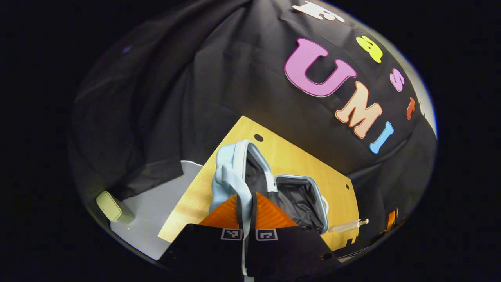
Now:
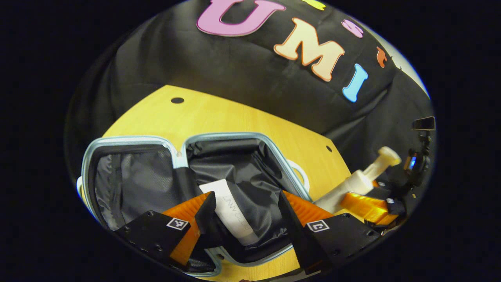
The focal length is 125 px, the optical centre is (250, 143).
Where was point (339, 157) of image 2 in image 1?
[353, 194]
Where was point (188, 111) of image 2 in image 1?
[268, 150]
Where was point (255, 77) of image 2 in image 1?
[314, 131]
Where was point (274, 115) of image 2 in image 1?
[316, 157]
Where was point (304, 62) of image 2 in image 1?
[351, 125]
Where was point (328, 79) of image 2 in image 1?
[362, 137]
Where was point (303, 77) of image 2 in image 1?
[345, 135]
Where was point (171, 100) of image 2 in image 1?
[254, 136]
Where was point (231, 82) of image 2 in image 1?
[297, 130]
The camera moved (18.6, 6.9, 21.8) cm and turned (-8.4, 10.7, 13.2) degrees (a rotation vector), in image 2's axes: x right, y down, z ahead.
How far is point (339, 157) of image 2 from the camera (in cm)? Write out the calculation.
Same point in image 1: (353, 194)
Lens distortion: too large to triangulate
Estimated depth: about 67.4 cm
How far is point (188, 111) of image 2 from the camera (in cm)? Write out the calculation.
Same point in image 1: (268, 150)
Lens distortion: too large to triangulate
Estimated depth: about 39.0 cm
